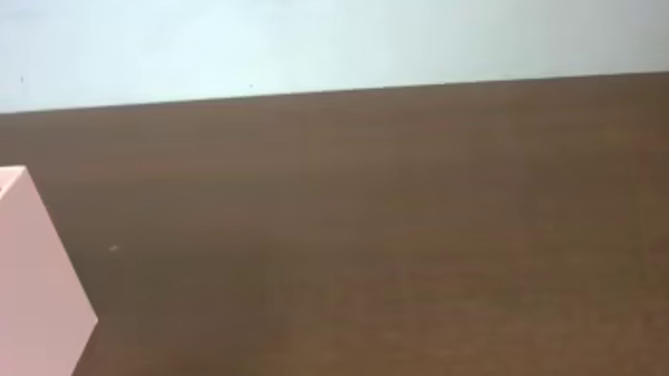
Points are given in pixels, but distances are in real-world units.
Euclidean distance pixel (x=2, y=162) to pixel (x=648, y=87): 0.578 metres
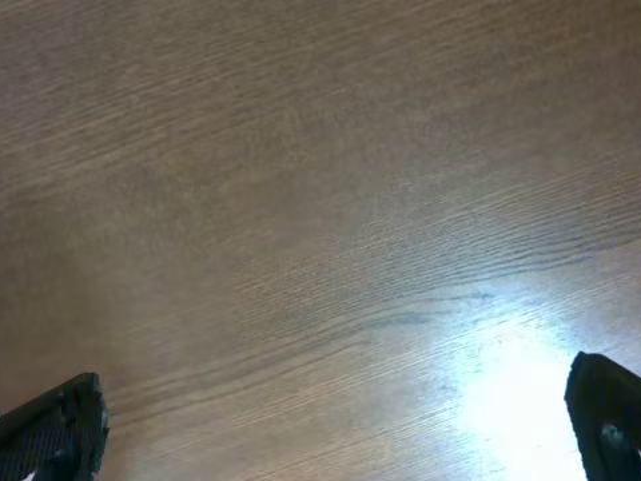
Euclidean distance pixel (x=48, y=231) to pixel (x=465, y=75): 0.287 metres
